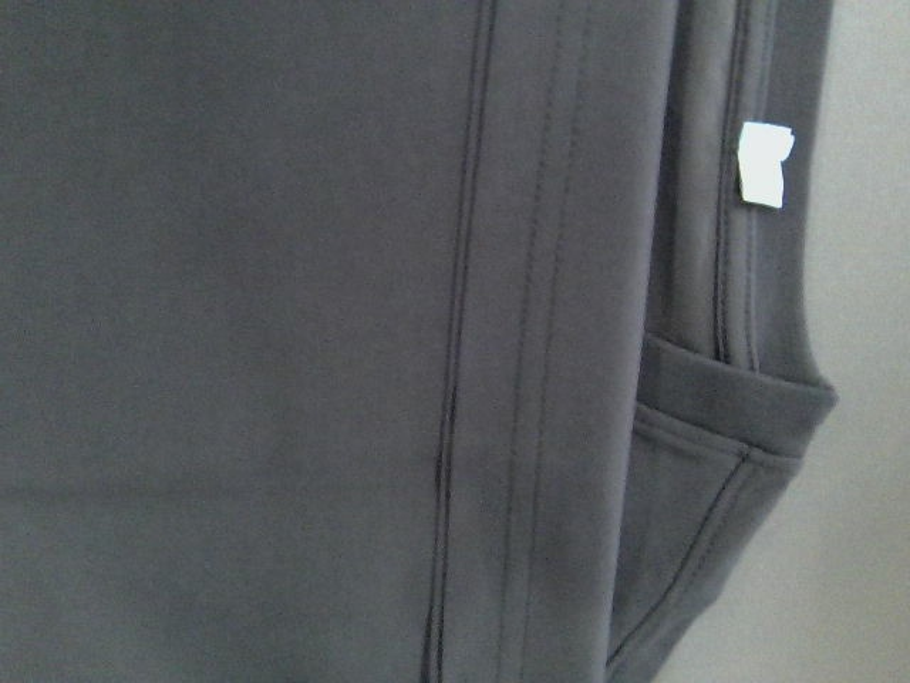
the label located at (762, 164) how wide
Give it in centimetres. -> 1.2 cm
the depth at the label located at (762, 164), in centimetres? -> 15.8 cm
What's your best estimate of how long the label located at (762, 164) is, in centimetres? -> 1.9 cm
